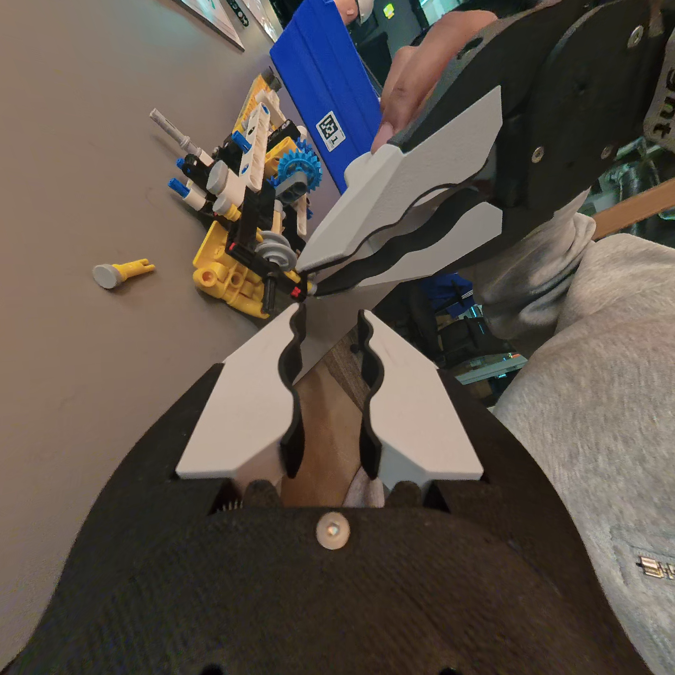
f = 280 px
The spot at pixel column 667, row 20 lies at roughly 0.103 meters from the camera.
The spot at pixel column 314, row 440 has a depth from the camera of 0.209 meters.
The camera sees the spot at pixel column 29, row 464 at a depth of 0.067 meters.
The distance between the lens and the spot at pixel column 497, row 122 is 0.110 meters.
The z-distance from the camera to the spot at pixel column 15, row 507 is 0.063 meters.
